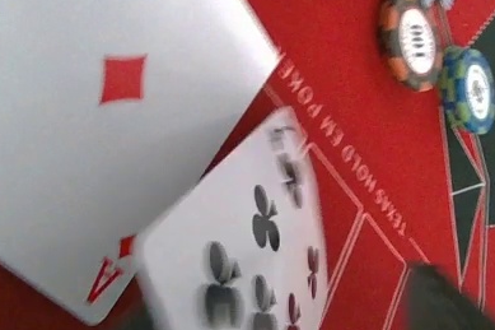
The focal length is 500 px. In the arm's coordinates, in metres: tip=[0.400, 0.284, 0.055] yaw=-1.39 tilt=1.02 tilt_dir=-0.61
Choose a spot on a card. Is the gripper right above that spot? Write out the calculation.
Card: at (70, 93)
Going straight down, the gripper lands at: (307, 292)
Gap right in the image ≈ -0.035 m
Gap up in the image ≈ 0.039 m
Image right, in the arm's axes = (cos(yaw), sin(yaw)) = (cos(-1.39), sin(-1.39)) = (0.180, -0.984)
Image up, in the arm's axes = (-sin(yaw), cos(yaw)) = (0.984, 0.180)
Move = gap right × image right + gap up × image up = -0.035 × (0.180, -0.984) + 0.039 × (0.984, 0.180) = (0.032, 0.041) m
Goal = tip + move = (0.400, 0.284) + (0.032, 0.041) = (0.432, 0.325) m
Distance to move = √(0.032² + 0.041²) = 0.052 m
Lined up (within 0.02 m)? 0.052 ≥ 0.02, so no
